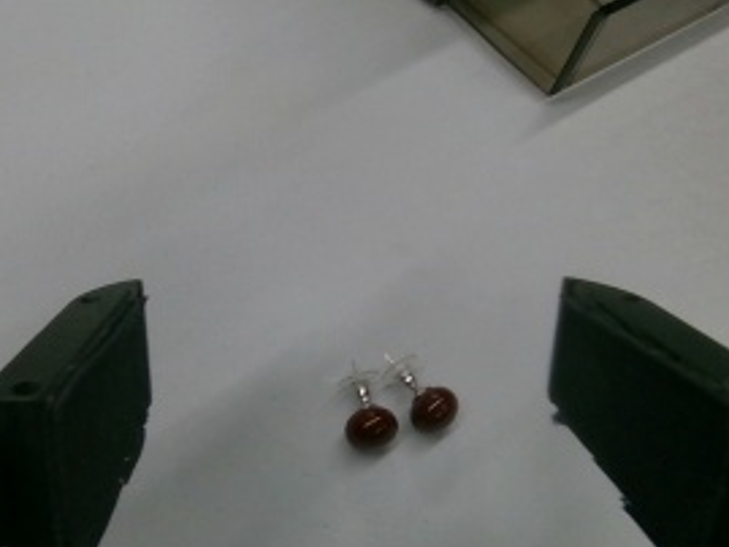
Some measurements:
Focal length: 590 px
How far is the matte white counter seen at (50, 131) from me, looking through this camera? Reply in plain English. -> Roughly 168 millimeters from the viewpoint.
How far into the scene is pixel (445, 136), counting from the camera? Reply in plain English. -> About 185 millimeters.
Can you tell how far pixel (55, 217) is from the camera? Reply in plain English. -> It's about 154 millimeters away.
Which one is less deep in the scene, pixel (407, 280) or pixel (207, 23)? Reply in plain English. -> That would be pixel (407, 280).
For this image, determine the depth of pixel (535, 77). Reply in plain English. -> About 198 millimeters from the camera.
